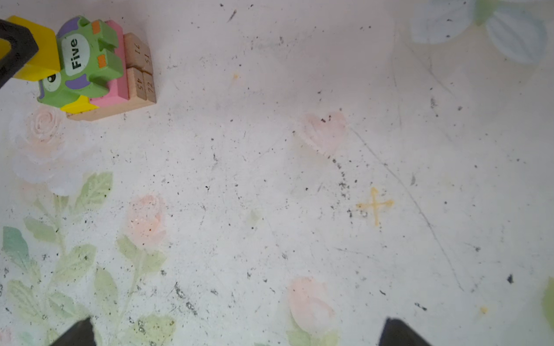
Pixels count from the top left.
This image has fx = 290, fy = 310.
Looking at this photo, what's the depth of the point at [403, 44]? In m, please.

0.234

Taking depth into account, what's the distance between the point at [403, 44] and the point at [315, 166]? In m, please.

0.108

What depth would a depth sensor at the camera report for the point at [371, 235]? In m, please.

0.236

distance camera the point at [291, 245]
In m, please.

0.243

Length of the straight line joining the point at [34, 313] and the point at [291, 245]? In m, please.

0.278

